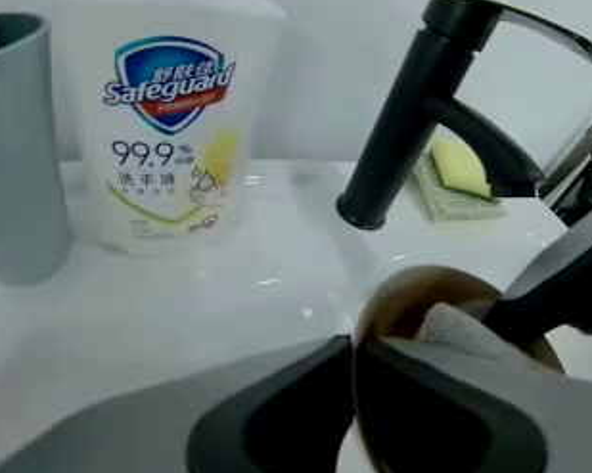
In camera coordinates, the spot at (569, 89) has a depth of 0.29 m.
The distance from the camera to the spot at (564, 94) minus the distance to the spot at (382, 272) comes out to 0.08 m.
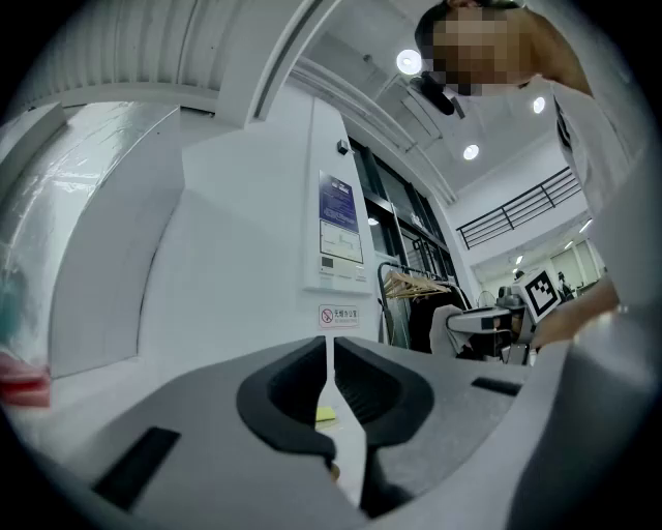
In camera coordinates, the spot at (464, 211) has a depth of 4.51 m.
